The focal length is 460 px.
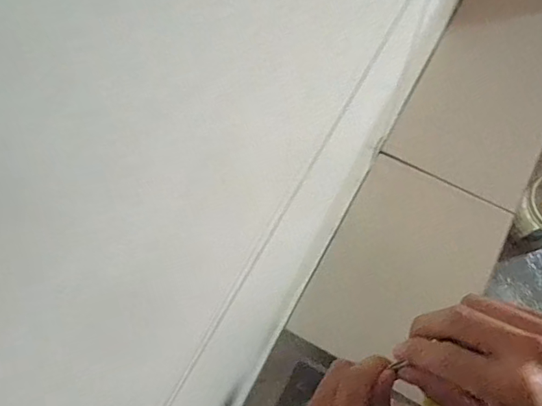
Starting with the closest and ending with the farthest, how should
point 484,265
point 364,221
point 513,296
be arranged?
1. point 484,265
2. point 364,221
3. point 513,296

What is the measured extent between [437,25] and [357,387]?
380 millimetres

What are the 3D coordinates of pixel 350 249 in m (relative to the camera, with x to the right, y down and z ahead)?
(0.081, 0.046, 0.452)

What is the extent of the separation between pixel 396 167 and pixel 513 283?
107.6cm

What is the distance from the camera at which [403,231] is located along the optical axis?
0.44 metres

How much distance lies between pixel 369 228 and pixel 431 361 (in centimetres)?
19.0

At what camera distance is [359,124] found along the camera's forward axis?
1.566ft

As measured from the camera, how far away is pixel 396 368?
0.31 meters

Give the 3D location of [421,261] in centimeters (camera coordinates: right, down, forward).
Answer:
(14.8, 5.7, 43.3)

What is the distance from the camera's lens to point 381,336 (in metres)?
0.42

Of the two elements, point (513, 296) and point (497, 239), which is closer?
point (497, 239)

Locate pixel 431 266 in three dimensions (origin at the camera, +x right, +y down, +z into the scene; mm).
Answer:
(156, 61, 428)

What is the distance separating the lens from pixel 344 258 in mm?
451

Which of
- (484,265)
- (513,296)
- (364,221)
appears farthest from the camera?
(513,296)

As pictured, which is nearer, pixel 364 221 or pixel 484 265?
pixel 484 265

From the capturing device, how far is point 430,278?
42.6cm

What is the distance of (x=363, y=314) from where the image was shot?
432 mm

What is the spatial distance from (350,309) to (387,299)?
37 mm

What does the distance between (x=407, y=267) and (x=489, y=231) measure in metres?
0.08

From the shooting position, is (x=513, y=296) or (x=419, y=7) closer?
(x=419, y=7)

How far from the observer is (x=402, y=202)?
448mm

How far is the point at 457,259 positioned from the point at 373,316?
96mm

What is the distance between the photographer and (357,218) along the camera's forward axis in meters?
0.46
